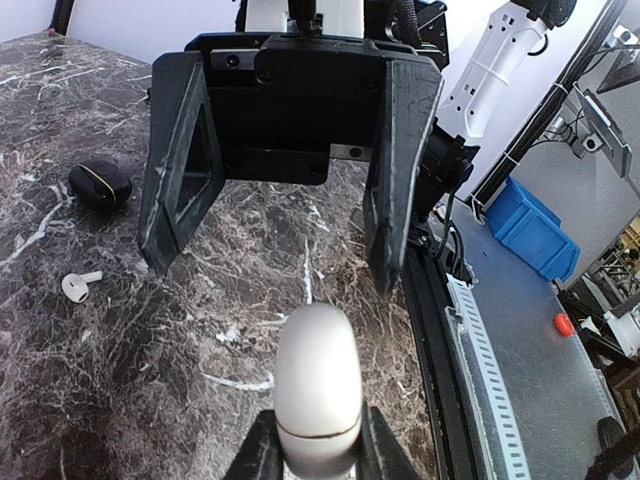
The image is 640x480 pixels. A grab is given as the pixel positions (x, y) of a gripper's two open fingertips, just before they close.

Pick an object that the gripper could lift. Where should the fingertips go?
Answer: [[63, 173], [139, 208]]

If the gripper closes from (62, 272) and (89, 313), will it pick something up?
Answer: Yes

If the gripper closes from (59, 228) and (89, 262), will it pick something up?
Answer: No

